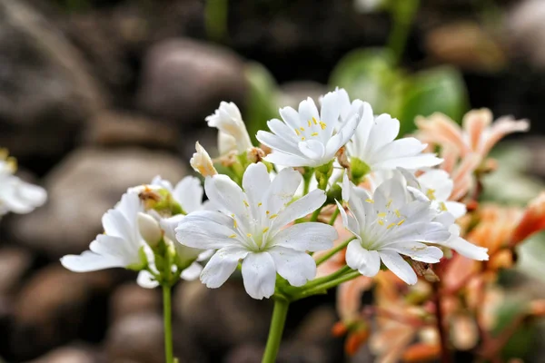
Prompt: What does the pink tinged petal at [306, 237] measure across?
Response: 0.5 centimeters.

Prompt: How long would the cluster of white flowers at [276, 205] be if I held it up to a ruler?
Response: 7.3 centimeters.

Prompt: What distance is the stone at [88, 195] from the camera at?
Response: 60.1 centimeters.

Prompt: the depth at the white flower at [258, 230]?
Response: 17.8 centimeters.

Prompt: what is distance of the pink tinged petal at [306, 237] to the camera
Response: 17.0 centimeters.

